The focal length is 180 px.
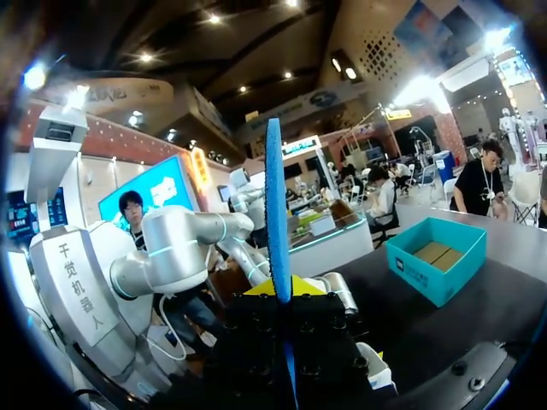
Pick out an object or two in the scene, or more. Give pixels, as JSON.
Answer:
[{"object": "insole", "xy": [275, 196]}]

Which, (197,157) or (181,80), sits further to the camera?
(197,157)

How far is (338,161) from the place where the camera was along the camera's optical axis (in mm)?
6877

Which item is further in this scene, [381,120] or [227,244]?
[381,120]

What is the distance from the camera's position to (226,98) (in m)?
4.989

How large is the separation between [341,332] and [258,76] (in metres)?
6.292

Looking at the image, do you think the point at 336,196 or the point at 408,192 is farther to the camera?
the point at 408,192

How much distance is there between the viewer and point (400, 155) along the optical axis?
17.092 feet

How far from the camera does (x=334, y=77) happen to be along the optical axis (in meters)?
5.146

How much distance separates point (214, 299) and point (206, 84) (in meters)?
5.404

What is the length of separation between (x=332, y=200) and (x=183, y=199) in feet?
4.462

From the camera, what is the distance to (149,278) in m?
0.279

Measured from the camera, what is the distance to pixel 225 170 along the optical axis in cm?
704.3

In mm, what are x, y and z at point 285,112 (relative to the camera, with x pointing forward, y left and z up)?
(6209, -2, 3760)

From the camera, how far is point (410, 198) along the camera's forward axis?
11.304 feet

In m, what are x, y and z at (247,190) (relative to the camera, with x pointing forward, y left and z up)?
(2.039, 0.443, 0.231)

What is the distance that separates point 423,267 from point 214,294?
1.600 meters

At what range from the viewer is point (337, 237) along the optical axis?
1393 millimetres
